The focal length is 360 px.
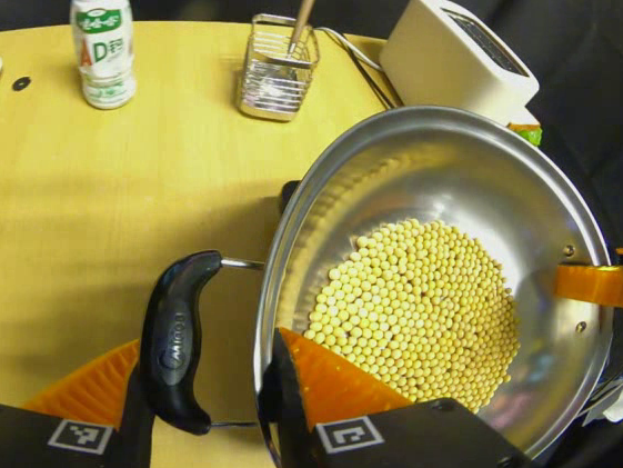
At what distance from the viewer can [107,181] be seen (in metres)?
0.306

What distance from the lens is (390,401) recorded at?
9.7cm

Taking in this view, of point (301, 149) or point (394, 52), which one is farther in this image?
point (394, 52)

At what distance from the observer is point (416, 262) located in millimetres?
245

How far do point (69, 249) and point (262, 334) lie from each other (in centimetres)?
24.5

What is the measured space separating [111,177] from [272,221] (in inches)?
6.74

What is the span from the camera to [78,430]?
0.063 m

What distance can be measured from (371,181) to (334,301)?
0.083m

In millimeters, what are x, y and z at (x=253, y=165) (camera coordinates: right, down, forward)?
(-61, -83, 369)

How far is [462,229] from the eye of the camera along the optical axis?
27.1cm

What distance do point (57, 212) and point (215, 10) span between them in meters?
0.505

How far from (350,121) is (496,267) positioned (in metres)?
0.284

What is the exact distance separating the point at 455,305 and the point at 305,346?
152 millimetres

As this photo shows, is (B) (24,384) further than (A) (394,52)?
No

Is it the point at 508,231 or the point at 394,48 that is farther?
the point at 394,48

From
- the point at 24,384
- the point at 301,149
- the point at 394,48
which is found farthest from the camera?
the point at 394,48

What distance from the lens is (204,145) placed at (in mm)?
361

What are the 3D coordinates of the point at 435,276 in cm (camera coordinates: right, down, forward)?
(9.1, 3.7, 24.7)

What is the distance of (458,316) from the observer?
240 millimetres

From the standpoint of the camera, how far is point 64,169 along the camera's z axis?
11.56 inches

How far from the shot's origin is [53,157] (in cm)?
29.3

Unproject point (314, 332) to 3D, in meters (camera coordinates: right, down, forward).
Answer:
(0.005, 0.064, 0.199)

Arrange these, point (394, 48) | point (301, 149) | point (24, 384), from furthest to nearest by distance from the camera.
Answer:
point (394, 48)
point (301, 149)
point (24, 384)
